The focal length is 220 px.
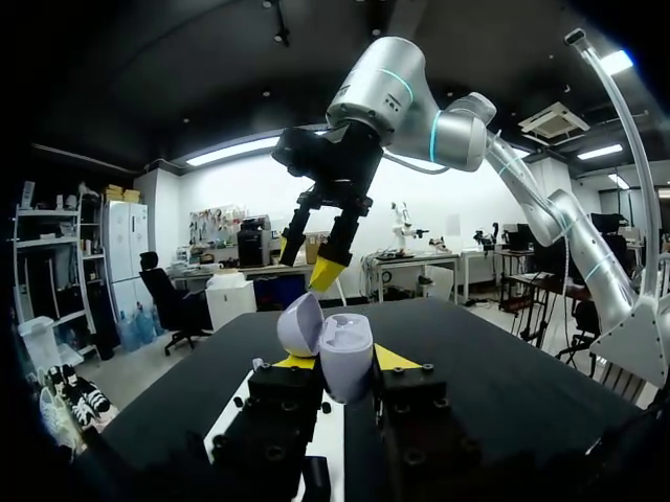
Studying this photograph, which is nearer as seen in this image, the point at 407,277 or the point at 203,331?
the point at 203,331

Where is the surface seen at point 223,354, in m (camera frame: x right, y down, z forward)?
(-0.269, 0.193, 0.385)

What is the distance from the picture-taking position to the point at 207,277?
2.419 metres

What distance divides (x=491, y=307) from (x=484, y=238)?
953 millimetres

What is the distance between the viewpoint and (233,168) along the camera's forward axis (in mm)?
2982

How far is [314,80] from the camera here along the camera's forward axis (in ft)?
7.055

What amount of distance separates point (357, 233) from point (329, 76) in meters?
2.289

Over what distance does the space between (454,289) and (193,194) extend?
4274mm

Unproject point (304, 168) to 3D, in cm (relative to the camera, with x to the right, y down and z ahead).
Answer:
(-4.8, -9.8, 21.1)

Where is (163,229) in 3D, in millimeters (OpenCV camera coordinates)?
(-2964, -539, 2553)

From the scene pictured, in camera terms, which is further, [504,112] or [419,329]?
[504,112]

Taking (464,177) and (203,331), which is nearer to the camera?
(203,331)

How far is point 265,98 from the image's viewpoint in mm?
2286

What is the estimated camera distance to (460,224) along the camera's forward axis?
2691 millimetres

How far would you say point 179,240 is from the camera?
297.1 cm

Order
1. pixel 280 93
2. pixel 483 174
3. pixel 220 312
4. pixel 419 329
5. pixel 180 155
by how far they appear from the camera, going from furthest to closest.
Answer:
pixel 483 174 > pixel 180 155 > pixel 280 93 > pixel 220 312 > pixel 419 329

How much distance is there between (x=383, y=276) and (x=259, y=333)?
2466 millimetres

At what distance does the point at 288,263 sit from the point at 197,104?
3.626 metres

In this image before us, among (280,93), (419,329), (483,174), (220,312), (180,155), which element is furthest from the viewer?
(483,174)

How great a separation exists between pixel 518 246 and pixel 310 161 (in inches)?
116.89

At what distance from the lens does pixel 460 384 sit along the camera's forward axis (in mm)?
255

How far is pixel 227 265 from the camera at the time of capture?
2.867 metres

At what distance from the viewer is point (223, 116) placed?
234.7cm
